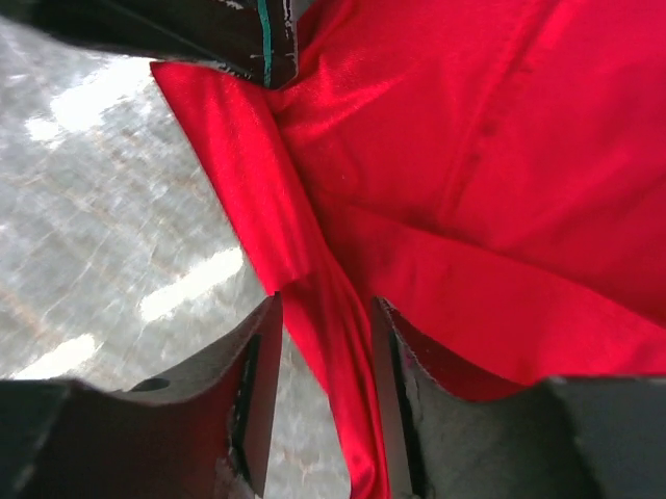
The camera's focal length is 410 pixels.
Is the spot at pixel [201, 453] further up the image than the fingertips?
no

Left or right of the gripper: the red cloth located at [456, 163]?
right

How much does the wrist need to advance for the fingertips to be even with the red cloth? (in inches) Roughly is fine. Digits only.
2

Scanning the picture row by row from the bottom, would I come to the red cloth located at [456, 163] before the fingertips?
no

